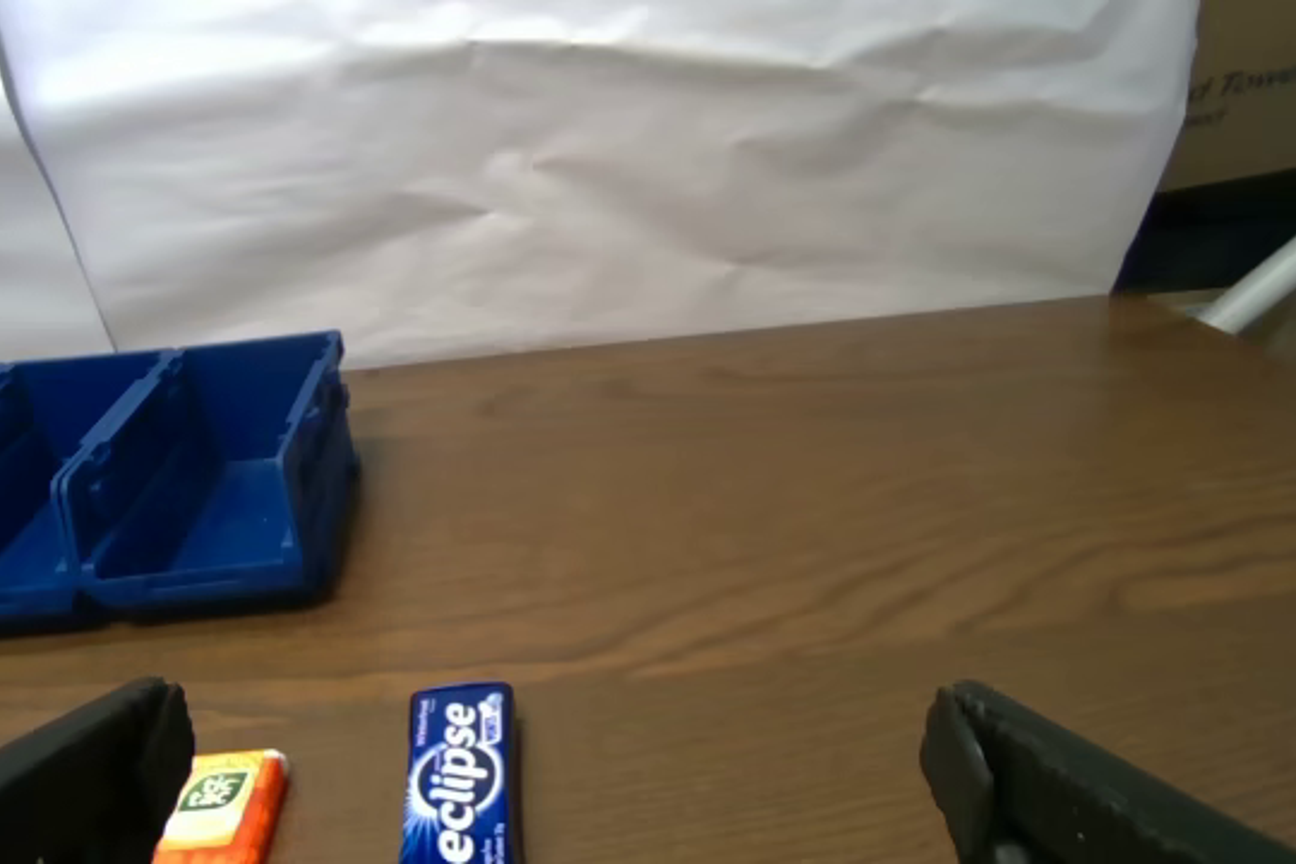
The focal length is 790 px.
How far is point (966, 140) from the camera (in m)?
0.58
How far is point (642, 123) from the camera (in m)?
0.55
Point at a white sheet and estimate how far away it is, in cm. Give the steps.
Pixel: (572, 166)
Edges: (58, 183), (1155, 183)
Size in the image = 1155 - 58 = 1097 px
Real size: about 81.2 cm
Distance = focal length * real size / size in the image = 790 * 81.2 / 1097 = 58.5 cm
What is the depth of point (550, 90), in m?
0.54
